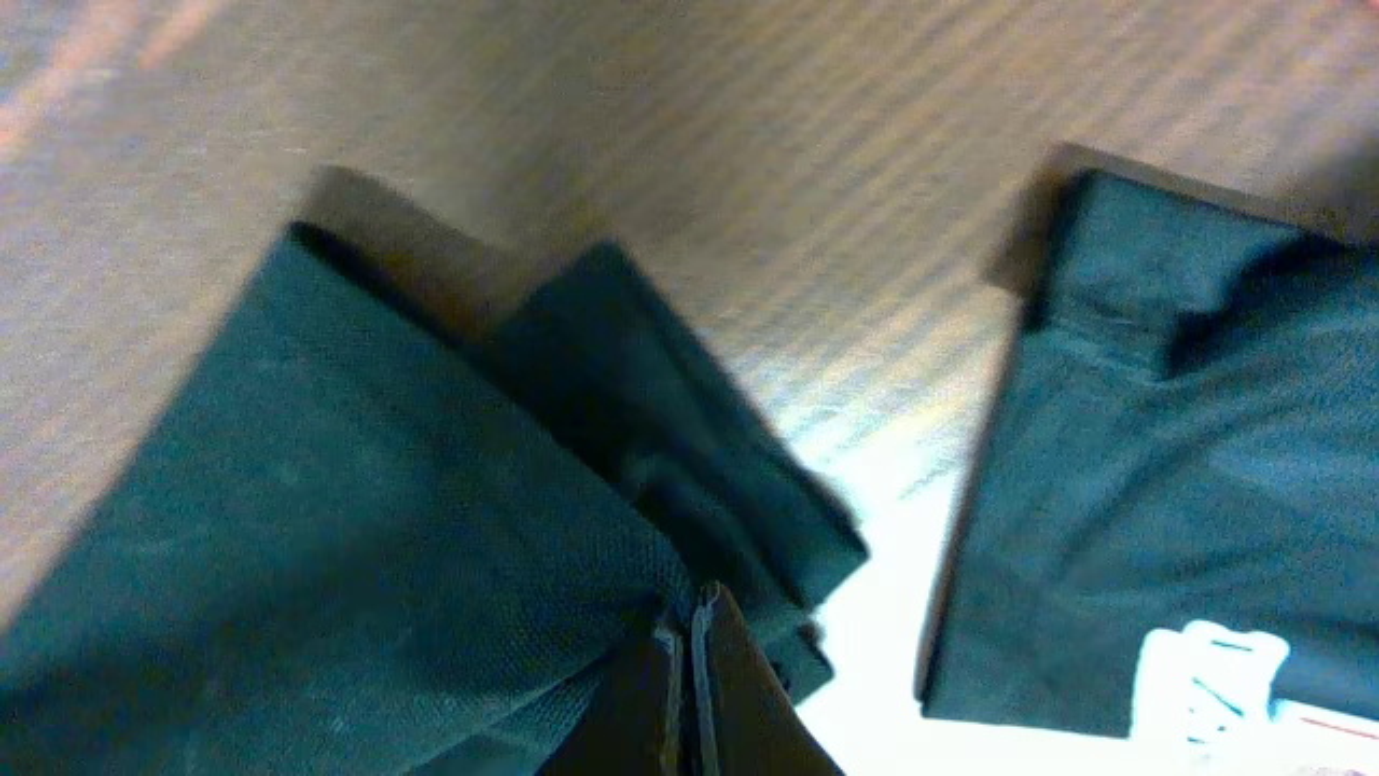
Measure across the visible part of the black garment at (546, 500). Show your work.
Real size ≈ 16.5 cm
Edges: (104, 500), (826, 500)
Size in pixels = 826 - 104 = 722 px
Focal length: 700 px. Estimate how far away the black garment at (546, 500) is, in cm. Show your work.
Depth = focal length × real size / size in pixels = 700 × 16.5 / 722 = 16.0 cm
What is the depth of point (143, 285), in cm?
14.9
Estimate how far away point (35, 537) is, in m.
0.162
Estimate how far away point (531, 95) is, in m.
0.139
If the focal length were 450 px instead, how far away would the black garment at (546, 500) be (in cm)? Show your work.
Depth = focal length × real size / size in pixels = 450 × 16.5 / 722 = 10.3 cm
